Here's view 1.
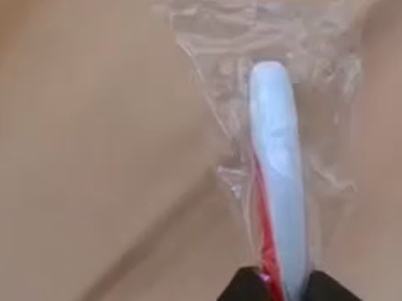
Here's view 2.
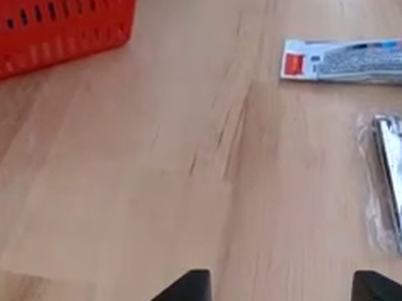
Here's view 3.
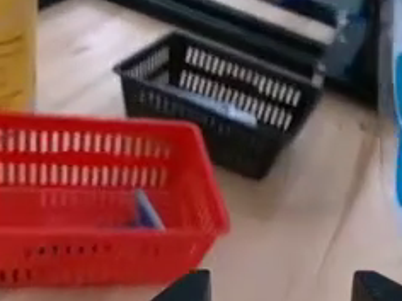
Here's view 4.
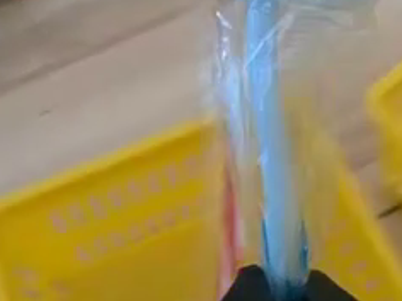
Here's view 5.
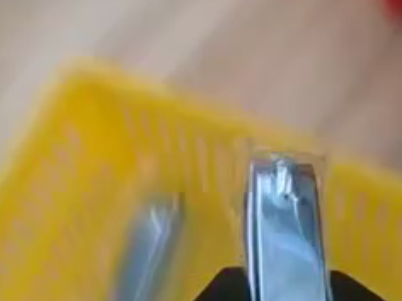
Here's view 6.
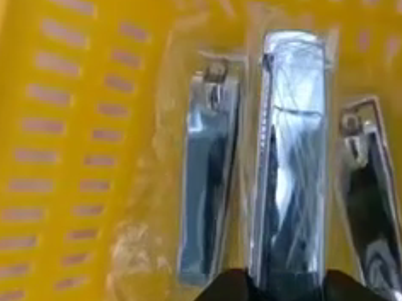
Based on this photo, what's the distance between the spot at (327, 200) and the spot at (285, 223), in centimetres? ~0.9 centimetres
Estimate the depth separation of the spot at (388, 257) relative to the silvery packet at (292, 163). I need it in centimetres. Estimated 3.4 centimetres.
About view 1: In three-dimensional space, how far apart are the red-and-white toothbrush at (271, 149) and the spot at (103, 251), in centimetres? It comes to 7.3 centimetres.
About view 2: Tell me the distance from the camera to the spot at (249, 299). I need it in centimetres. Somewhere near 22.4 centimetres.
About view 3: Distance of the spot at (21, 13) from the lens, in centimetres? Roughly 39.8 centimetres from the viewpoint.
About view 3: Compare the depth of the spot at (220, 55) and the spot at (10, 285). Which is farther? The spot at (220, 55), I'd say.
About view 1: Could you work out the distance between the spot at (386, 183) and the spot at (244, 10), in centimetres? Looks like 6.2 centimetres.
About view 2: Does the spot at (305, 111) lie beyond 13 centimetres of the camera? Yes.
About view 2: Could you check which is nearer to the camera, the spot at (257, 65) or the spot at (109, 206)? The closer one is the spot at (109, 206).
